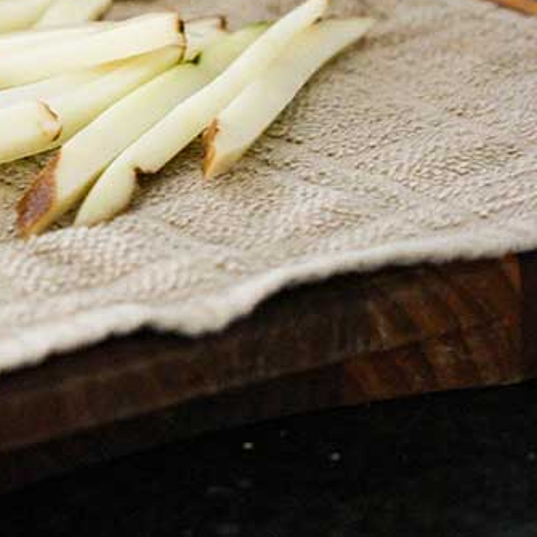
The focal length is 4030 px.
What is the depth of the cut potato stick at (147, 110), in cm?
89.7
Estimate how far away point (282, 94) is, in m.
0.920
